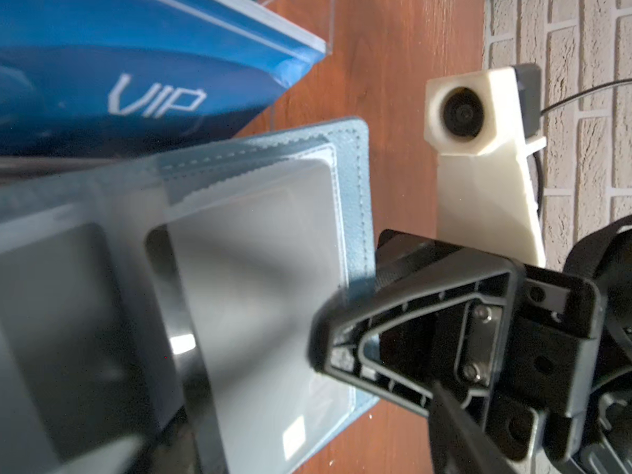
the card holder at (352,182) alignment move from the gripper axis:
1 cm to the right / 5 cm up
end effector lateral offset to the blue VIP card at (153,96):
3 cm to the left
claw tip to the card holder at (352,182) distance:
6 cm
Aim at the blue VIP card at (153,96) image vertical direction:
up
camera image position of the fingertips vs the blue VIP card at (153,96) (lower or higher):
lower
